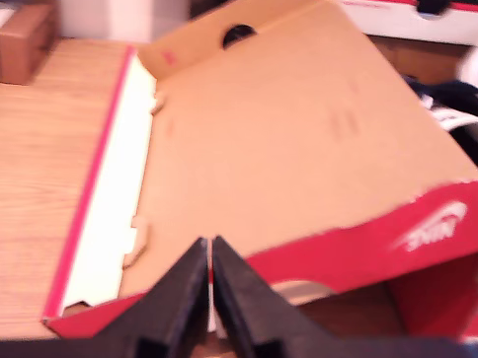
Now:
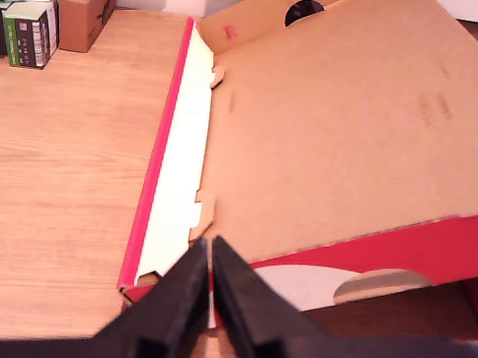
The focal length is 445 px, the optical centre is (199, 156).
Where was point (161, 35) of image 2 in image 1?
[106, 63]
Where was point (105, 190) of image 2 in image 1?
[41, 222]
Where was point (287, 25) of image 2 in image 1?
[224, 49]
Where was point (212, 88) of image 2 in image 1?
[153, 113]
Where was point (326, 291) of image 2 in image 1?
hidden
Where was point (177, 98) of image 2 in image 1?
[112, 126]
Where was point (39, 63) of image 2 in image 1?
out of view
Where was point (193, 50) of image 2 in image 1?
[132, 78]
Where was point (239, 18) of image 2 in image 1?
[177, 44]
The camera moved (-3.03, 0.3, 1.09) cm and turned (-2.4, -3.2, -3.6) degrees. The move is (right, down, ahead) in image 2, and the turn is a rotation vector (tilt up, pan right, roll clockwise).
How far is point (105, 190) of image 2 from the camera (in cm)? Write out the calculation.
In image 1: (41, 222)
Lens distortion: small
With the camera's turn undone = (41, 222) rotated by (2.4, 3.2, 3.6) degrees = (66, 193)
Shift in x = 66 - 105 = -39 px
Pixels from centre = 66 - 199 = -133 px
Depth = (focal length * move right - pixels from centre * move ahead) / shift = (445 * (-3.03) - (-133) * 1.09) / (-39) = (-1348.35 - (-144.97)) / (-39) = -1203.38 / (-39) = 30.9 cm
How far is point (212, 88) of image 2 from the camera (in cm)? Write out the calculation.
In image 1: (153, 113)
Lens distortion: small
With the camera's turn undone = (153, 113) rotated by (2.4, 3.2, 3.6) degrees = (181, 92)
Shift in x = 181 - 212 = -31 px
Pixels from centre = 181 - 199 = -18 px
Depth = (focal length * move right - pixels from centre * move ahead) / shift = (445 * (-3.03) - (-18) * 1.09) / (-31) = (-1348.35 - (-19.62)) / (-31) = -1328.73 / (-31) = 42.9 cm
